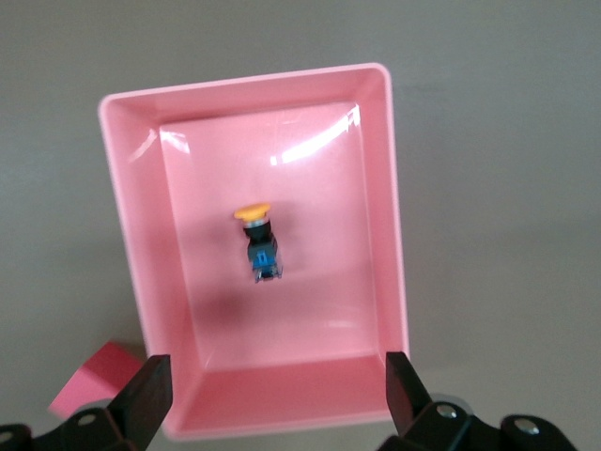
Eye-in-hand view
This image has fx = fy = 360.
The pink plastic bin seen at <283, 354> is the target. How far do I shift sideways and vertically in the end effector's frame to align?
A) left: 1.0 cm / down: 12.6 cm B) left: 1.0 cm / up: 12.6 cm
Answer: A
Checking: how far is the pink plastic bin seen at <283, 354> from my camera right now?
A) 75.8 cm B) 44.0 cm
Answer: B
